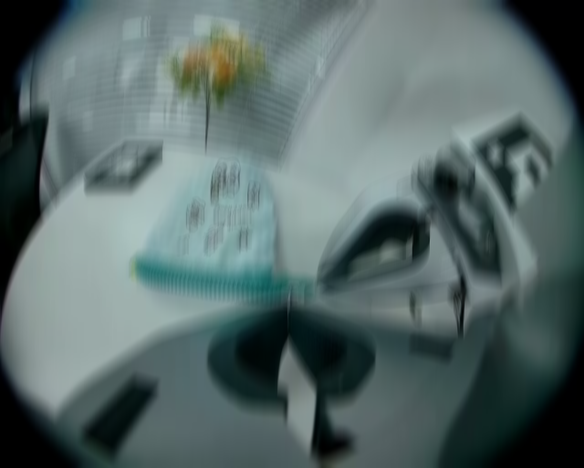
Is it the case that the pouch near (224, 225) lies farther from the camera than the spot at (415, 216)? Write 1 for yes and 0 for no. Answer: 1
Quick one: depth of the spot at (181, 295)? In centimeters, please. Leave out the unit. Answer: 10.7
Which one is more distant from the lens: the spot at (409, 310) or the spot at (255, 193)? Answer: spot at (409, 310)
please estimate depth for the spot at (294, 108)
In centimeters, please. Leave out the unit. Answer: 33.9
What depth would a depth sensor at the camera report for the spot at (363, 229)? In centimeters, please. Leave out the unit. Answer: 9.5
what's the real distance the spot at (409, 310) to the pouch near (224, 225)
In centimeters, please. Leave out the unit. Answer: 39.3
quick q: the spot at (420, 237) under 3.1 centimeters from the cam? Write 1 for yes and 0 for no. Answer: 0
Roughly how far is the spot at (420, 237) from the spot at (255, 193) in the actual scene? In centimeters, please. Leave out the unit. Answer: 18.8
